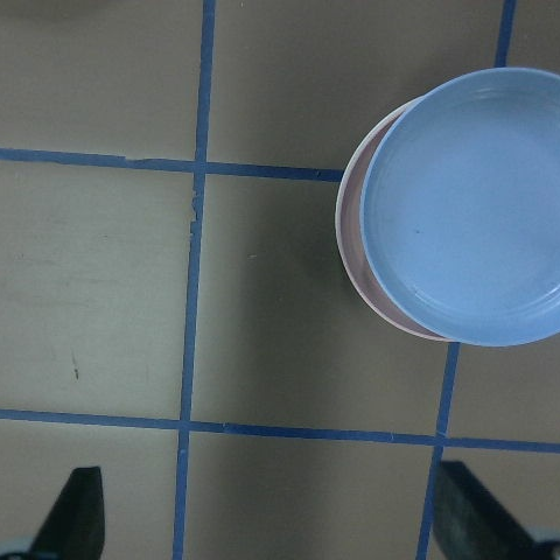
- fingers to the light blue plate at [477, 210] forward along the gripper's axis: 26.4 centimeters
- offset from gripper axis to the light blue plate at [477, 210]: right: 18.4 centimeters, then up: 8.5 centimeters
